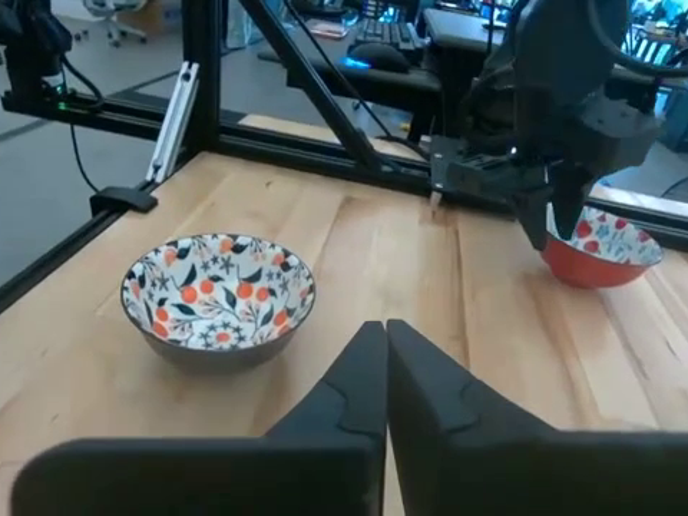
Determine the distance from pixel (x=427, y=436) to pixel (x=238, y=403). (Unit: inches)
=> 9.5 inches
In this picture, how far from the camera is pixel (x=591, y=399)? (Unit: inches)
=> 13.3 inches
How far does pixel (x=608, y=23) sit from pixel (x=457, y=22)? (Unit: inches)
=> 34.5 inches
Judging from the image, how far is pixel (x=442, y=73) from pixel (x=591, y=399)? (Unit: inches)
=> 28.4 inches
